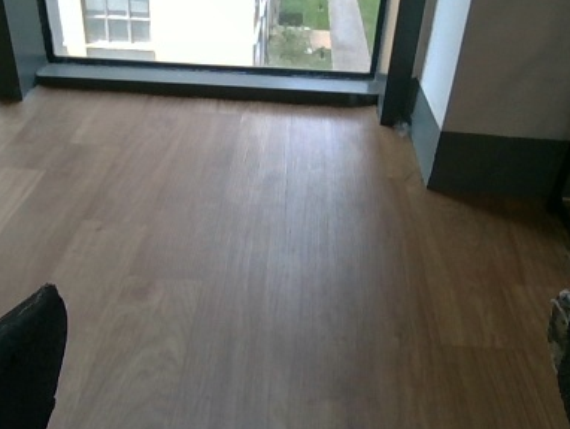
Distance of the spot at pixel x=403, y=145 from the lens?
[A] 791.2 cm [B] 119.4 cm [C] 421.2 cm [D] 224.3 cm
=> [B] 119.4 cm
the depth at the spot at pixel x=518, y=366?
[A] 110.9 cm [B] 73.0 cm
=> [B] 73.0 cm
Which is at a greater distance from the camera, the spot at pixel x=287, y=177 or the spot at pixel x=332, y=71?
[A] the spot at pixel x=332, y=71 [B] the spot at pixel x=287, y=177
=> [A] the spot at pixel x=332, y=71
